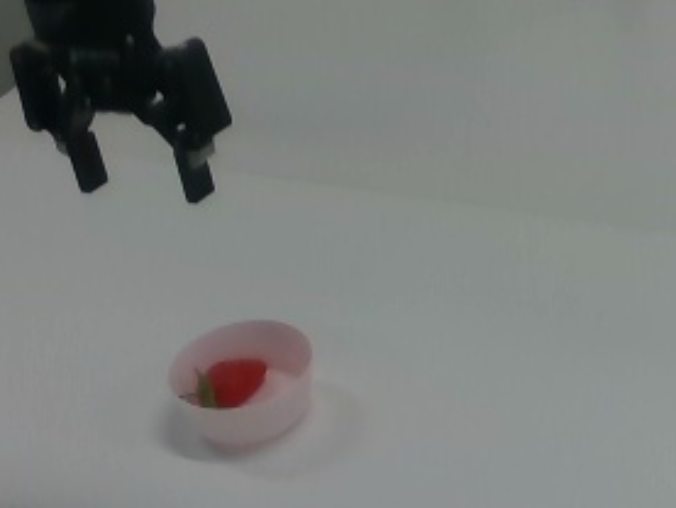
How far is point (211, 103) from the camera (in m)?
0.914
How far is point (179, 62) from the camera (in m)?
0.885
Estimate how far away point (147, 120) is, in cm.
91.4
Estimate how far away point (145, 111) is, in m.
0.911
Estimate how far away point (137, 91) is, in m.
0.915
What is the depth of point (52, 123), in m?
0.975
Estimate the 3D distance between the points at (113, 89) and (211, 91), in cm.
6.1
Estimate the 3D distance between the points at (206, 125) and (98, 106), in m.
0.083
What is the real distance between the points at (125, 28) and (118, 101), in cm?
5.5
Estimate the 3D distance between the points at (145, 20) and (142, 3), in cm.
1.0
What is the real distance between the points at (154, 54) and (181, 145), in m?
0.058
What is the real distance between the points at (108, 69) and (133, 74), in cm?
1.6
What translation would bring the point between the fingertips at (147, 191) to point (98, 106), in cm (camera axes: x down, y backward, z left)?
-5.2, 3.4, 2.5
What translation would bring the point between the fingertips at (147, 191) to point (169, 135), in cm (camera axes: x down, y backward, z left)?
-3.2, 5.5, -2.3
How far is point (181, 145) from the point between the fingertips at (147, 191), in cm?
6.9
